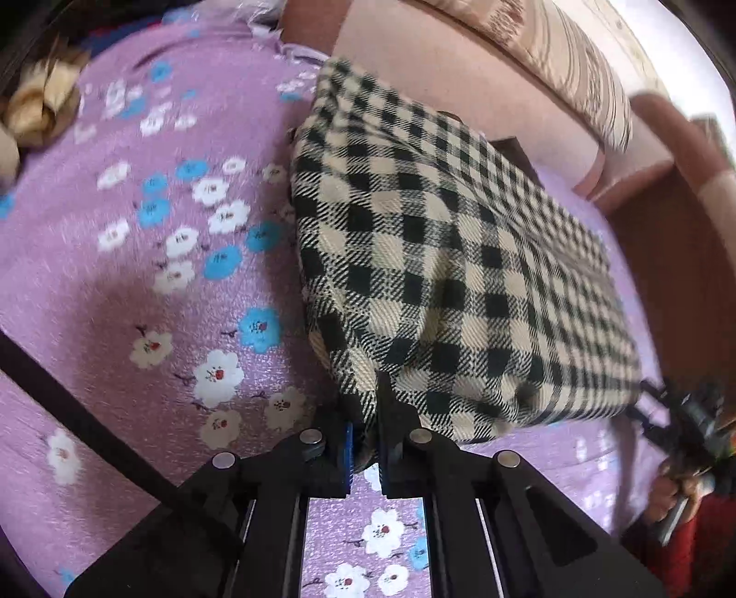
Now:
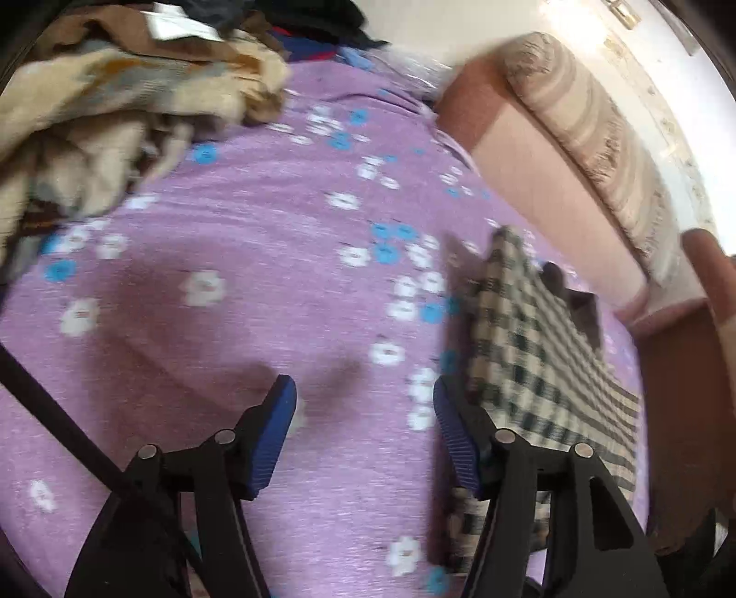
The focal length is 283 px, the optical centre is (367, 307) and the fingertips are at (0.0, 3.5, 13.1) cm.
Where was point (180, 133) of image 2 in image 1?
out of view
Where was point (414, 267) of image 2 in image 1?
[196, 209]
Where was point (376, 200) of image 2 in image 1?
[157, 152]
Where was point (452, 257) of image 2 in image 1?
[271, 171]
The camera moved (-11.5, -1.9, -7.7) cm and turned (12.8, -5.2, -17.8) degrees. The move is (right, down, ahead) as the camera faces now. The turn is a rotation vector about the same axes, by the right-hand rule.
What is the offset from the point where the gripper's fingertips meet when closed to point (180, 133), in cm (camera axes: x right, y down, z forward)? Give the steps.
Same point in image 1: out of view, so can't triangulate
Depth by eye ≈ 14.6 cm
Right of the camera ≈ -13.9 cm
Down from the camera ≈ -13.0 cm
Offset = (right, down, depth) − fingertips = (-13.9, -13.0, 14.6) − (0.0, 3.5, 13.1) = (-13.9, -16.5, 1.5) cm
If I closed now, would that point be between the fingertips? no
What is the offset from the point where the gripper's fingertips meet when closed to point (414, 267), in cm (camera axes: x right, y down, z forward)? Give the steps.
Same point in image 1: (196, 209)
Lens distortion: too large to triangulate
Depth by eye ≈ 24.4 cm
Right of the camera = (x − centre x) × depth ÷ focal length = (414 − 367) × 24.4 ÷ 283 = 4.1 cm
Down from the camera = (y − centre y) × depth ÷ focal length = (267 − 307) × 24.4 ÷ 283 = -3.4 cm
Offset = (right, down, depth) − fingertips = (4.1, -3.4, 24.4) − (0.0, 3.5, 13.1) = (4.1, -6.9, 11.3) cm
If I closed now, would that point be between the fingertips? no
